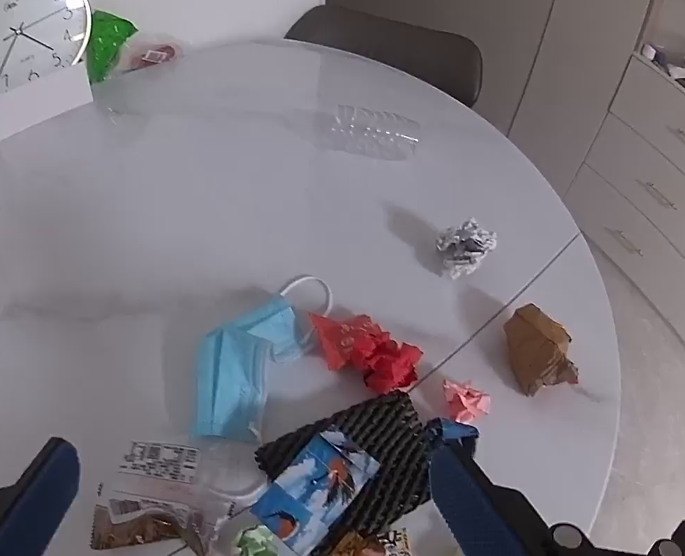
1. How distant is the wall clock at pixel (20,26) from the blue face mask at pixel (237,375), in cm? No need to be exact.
Somewhere around 67 cm.
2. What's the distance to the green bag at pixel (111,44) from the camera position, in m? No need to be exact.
It's about 0.62 m away.
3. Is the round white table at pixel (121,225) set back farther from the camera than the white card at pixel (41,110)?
Nope.
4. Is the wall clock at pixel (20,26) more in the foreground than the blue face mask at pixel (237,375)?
Nope.
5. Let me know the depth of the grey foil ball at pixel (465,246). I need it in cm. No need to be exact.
Maybe 45 cm.
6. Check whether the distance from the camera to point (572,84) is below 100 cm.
Nope.
